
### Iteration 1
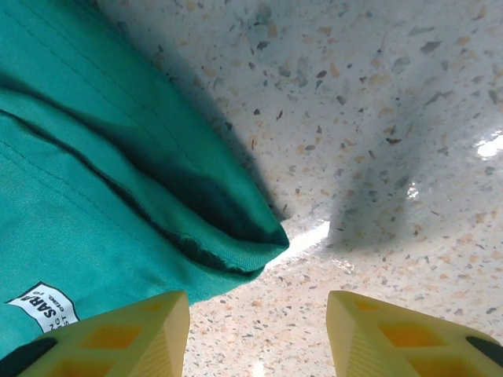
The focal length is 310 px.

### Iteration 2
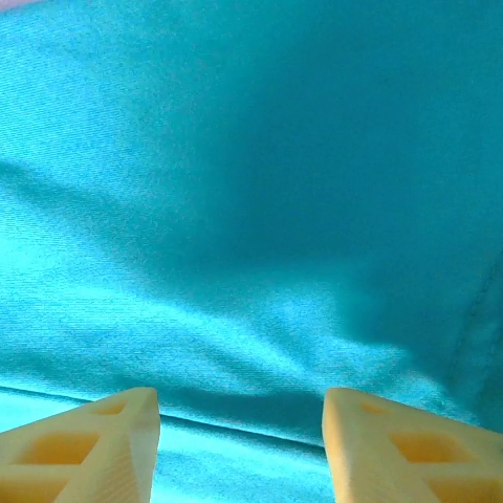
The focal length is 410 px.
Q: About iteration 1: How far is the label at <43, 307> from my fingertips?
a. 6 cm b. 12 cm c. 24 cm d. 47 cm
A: b
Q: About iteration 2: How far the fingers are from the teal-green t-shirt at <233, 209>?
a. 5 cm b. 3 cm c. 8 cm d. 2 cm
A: a
